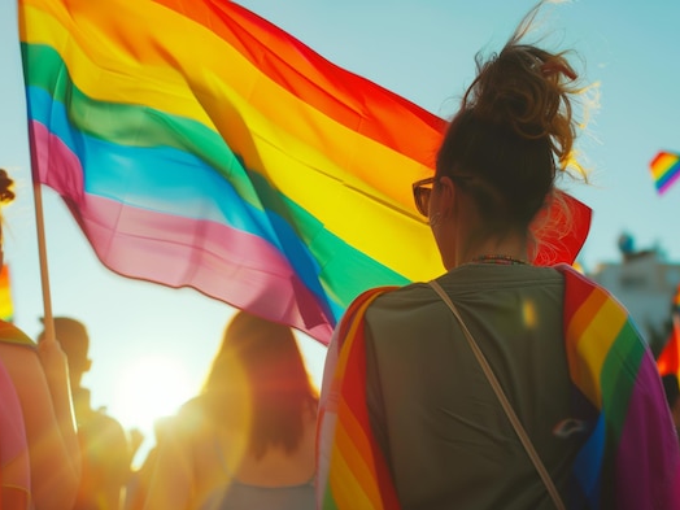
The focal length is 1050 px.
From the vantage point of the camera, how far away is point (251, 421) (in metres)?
4.41

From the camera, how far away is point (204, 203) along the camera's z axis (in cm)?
415

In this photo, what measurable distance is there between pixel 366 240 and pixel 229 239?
57 centimetres

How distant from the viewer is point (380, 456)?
2.12 metres

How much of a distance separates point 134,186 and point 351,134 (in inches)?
34.8

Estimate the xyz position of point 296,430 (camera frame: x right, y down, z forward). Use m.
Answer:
(-0.18, 0.74, 4.43)

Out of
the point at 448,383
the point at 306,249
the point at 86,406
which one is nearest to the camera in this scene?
the point at 448,383

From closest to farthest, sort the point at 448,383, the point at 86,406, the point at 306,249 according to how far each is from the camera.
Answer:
the point at 448,383 → the point at 306,249 → the point at 86,406

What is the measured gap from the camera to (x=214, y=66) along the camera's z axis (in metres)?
4.15

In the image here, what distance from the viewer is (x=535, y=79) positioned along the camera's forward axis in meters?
2.35

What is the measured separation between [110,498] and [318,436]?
363 centimetres

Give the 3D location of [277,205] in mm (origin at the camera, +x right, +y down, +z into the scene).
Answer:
(-237, -186, 3963)

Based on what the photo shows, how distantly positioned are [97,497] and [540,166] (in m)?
3.59

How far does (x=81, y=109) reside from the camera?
4.17 meters

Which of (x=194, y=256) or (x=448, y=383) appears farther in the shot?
(x=194, y=256)

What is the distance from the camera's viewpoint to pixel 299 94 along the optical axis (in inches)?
161

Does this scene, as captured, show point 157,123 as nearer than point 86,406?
Yes

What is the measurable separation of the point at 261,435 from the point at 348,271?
958 mm

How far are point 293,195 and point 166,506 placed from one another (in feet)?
4.54

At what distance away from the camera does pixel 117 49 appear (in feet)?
13.8

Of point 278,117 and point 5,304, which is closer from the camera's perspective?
point 278,117

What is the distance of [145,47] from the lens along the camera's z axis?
164 inches

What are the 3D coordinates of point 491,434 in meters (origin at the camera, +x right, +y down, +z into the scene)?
(0.30, 0.35, 2.08)
